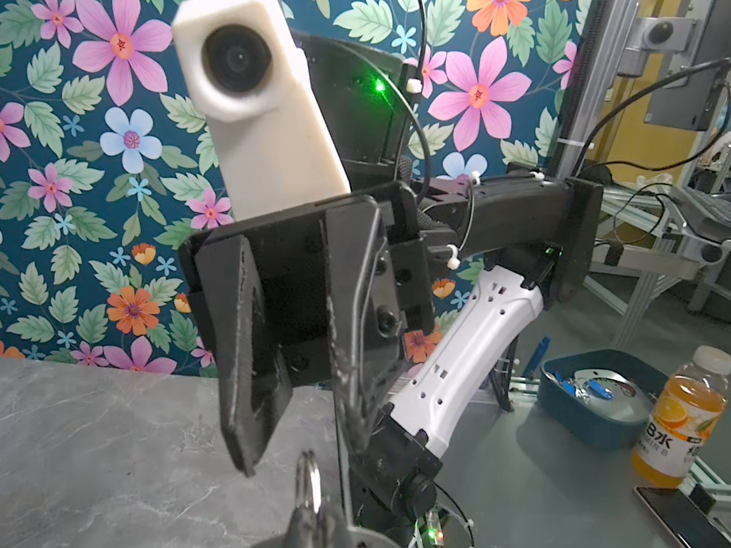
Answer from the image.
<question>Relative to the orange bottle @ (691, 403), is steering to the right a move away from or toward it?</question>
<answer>toward</answer>
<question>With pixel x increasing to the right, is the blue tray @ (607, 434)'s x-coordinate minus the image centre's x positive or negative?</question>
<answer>positive</answer>
